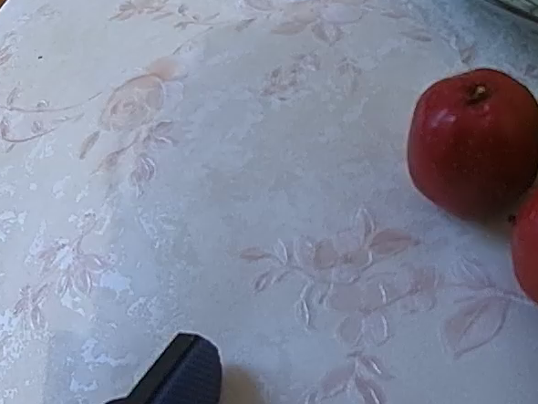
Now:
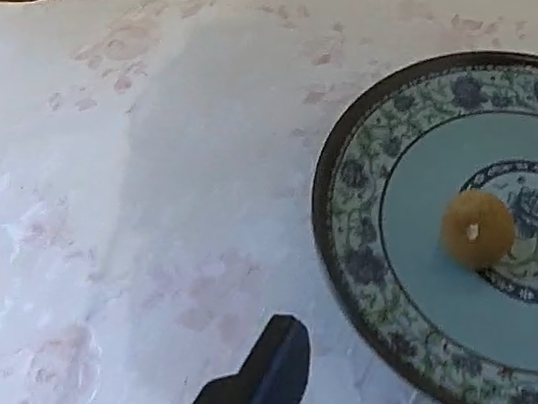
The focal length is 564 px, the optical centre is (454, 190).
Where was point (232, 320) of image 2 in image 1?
[327, 23]
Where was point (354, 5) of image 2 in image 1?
out of view
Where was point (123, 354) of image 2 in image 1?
[210, 68]
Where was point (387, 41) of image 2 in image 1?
out of view
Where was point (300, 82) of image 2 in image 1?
out of view
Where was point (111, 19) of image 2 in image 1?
out of view
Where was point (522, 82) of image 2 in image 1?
out of view
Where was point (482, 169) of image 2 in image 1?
out of view
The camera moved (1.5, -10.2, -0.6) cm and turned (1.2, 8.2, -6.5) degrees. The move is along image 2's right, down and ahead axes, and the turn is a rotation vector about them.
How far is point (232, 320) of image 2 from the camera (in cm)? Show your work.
Same point in image 1: (327, 23)
Lens distortion: too large to triangulate
Depth ≈ 18.0 cm
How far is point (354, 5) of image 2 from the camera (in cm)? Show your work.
Same point in image 1: out of view, so can't triangulate
Depth ≈ 30.6 cm
